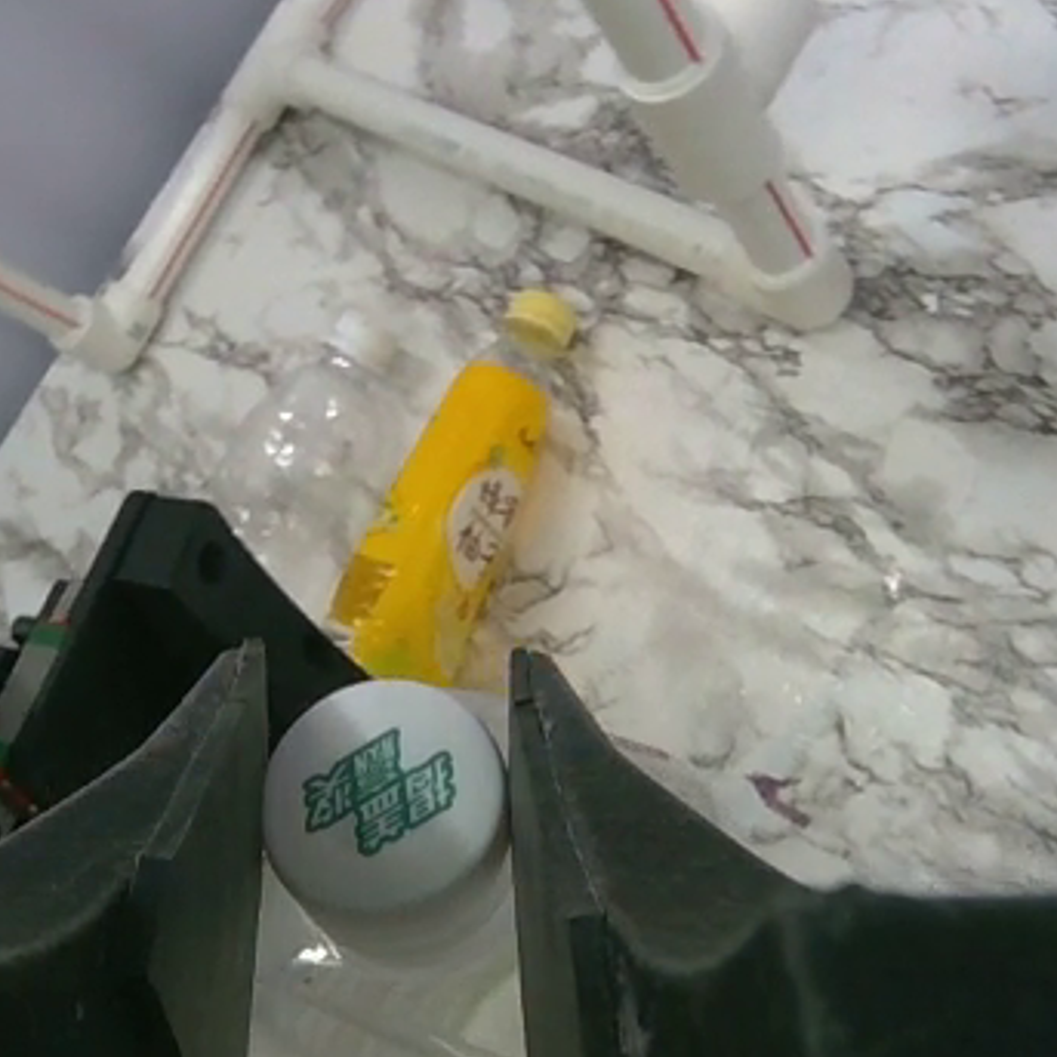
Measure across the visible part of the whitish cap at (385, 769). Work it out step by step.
Real size ≈ 2.5 cm
Endpoints: (385, 682), (385, 916)
Size in the image = 916 - 682 = 234 px
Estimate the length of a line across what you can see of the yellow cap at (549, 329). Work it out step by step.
Real size ≈ 3.4 cm
Endpoints: (515, 295), (569, 349)
Size in the image = sqrt((569 - 515)^2 + (349 - 295)^2) = 76 px
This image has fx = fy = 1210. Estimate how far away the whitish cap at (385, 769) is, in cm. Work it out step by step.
Depth = focal length * real size / size in the image = 1210 * 2.5 / 234 = 12.9 cm
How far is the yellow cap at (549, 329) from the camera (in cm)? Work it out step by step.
Depth = focal length * real size / size in the image = 1210 * 3.4 / 76 = 54.1 cm
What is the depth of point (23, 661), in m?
0.21
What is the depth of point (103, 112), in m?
0.74
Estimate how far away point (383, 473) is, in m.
0.59
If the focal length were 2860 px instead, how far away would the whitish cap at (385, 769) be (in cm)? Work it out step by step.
Depth = focal length * real size / size in the image = 2860 * 2.5 / 234 = 30.6 cm
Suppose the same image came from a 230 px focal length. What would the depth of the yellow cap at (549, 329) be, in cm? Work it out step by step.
Depth = focal length * real size / size in the image = 230 * 3.4 / 76 = 10.3 cm
